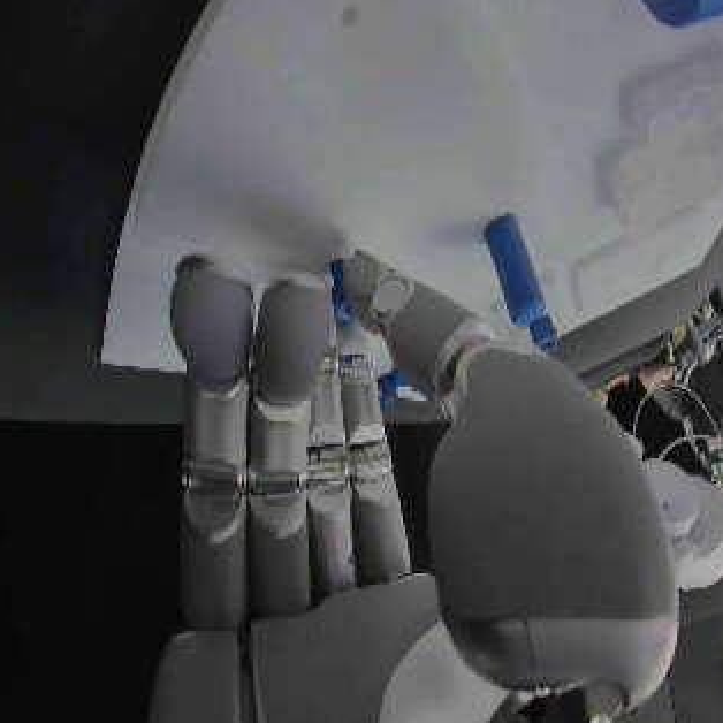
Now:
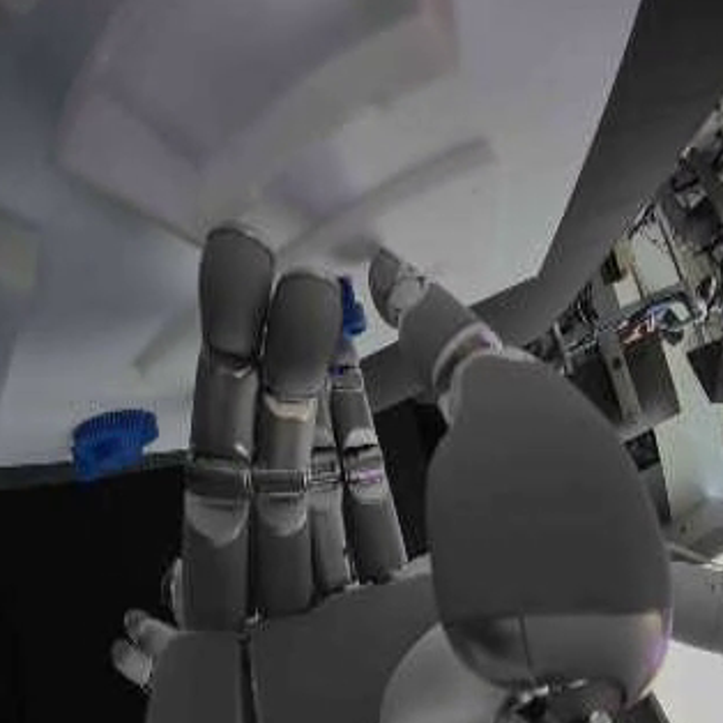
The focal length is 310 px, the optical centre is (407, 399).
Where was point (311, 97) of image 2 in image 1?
[656, 184]
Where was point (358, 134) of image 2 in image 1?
[661, 197]
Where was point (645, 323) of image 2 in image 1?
out of view
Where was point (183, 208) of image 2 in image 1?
[595, 217]
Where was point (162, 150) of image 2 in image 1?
[609, 193]
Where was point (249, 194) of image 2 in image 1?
[617, 216]
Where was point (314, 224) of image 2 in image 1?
[626, 233]
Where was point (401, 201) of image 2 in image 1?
[660, 224]
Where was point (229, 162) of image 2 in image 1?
[621, 202]
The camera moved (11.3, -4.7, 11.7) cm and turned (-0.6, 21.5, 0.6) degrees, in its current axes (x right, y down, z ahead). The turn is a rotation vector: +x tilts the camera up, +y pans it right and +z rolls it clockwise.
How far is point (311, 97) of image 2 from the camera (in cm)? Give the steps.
Same point in image 1: (656, 184)
Lens distortion: too large to triangulate
Depth ~ 6.0 cm
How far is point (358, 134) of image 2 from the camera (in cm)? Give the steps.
Same point in image 1: (661, 197)
Lens distortion: too large to triangulate
Depth ~ 7.5 cm
